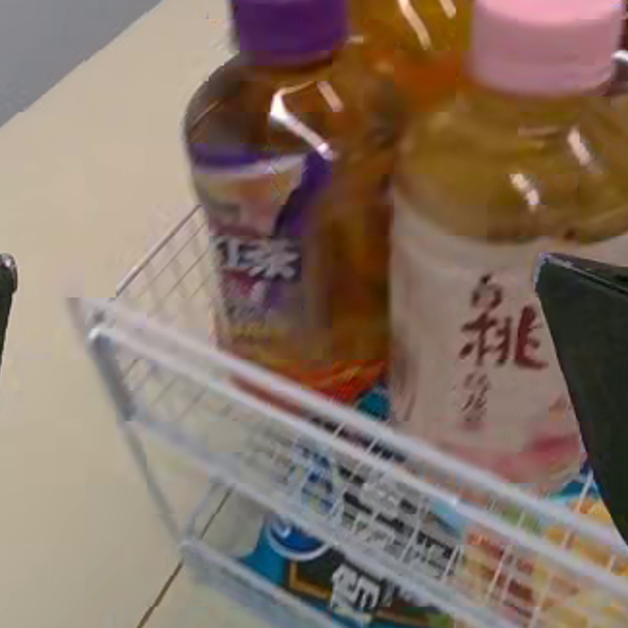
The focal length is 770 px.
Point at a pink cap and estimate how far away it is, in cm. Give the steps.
Position in the image: (545, 35)
Endpoints: (474, 22), (620, 42)
Apparent size = √((620 − 474)² + (42 − 22)²) = 147 px
Actual size ≈ 2.9 cm
Distance from the camera = focal length × actual size ÷ apparent size = 770 × 2.9 ÷ 147 = 15.2 cm
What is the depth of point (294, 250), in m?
0.213
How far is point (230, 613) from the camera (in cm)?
35.0
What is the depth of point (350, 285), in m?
0.227
